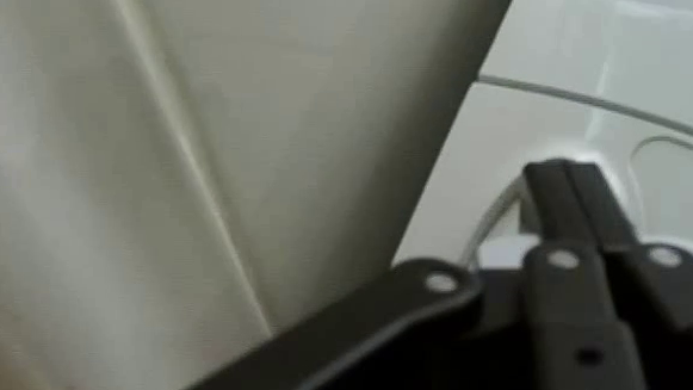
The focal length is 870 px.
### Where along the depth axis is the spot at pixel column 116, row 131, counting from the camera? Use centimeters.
The spot at pixel column 116, row 131 sits about 12.8 centimetres away.

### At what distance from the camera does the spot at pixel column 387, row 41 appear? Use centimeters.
Estimated at 20.1 centimetres.

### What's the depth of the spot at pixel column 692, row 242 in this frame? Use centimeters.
The camera is 16.7 centimetres from the spot at pixel column 692, row 242.

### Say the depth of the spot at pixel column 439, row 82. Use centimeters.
About 23.2 centimetres from the camera.

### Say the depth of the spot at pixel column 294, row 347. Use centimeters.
I'd say 10.8 centimetres.

